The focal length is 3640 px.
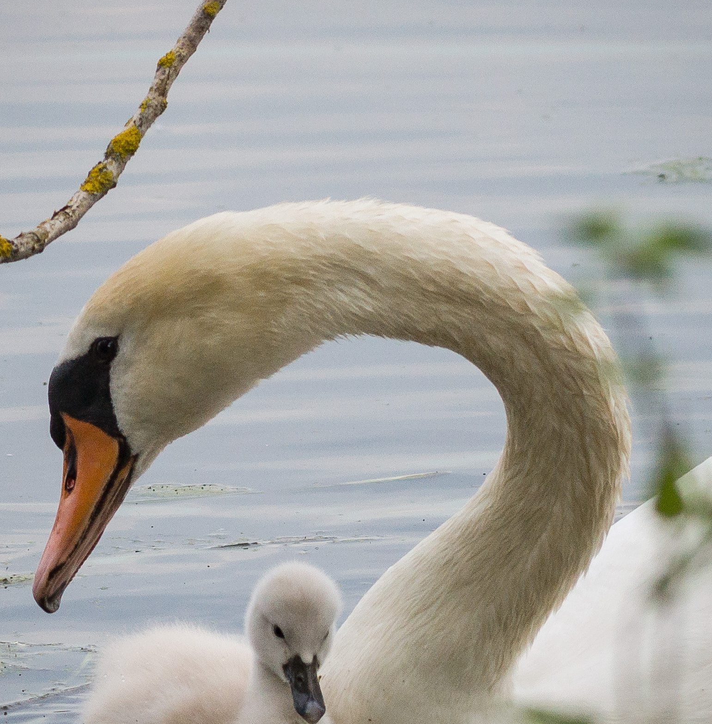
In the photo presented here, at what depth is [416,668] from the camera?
924 centimetres

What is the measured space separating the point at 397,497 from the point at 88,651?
2.60m

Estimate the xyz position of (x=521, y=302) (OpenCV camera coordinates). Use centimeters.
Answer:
(38, -14, 845)

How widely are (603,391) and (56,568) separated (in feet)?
4.54

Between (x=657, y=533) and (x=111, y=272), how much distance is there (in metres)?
13.9

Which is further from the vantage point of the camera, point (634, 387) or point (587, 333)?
point (587, 333)

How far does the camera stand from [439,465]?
13.9 m

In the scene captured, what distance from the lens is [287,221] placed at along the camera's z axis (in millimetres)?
8391

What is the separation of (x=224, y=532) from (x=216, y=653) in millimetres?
2782

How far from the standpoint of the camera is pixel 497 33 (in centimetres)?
3032

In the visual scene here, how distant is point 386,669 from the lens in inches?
365

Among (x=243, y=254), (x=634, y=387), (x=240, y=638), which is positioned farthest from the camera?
(x=240, y=638)

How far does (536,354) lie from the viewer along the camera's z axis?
8573mm

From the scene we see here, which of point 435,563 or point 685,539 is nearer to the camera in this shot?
point 685,539

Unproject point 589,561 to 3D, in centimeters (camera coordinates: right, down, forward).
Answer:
(59, 51, 928)

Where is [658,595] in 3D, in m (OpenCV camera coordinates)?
(0.31, 0.24, 3.77)

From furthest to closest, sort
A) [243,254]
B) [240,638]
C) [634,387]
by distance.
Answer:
1. [240,638]
2. [243,254]
3. [634,387]

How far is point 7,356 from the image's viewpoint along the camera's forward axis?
16256mm

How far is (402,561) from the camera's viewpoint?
973 centimetres

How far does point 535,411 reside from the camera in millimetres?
8799

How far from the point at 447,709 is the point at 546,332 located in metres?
1.22

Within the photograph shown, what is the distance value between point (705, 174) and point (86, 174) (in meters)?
3.65

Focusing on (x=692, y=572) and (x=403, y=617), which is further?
(x=403, y=617)
